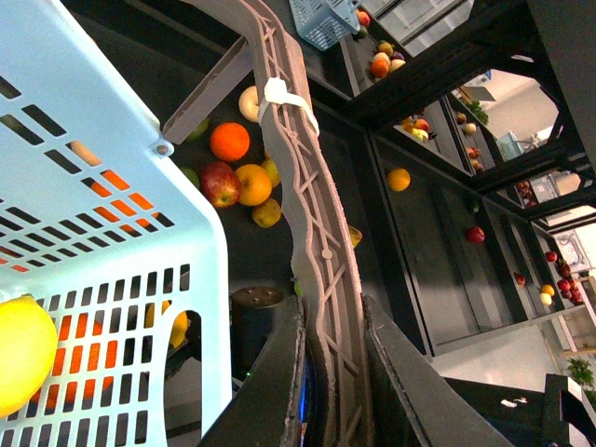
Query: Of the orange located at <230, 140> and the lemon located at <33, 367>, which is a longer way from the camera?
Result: the orange
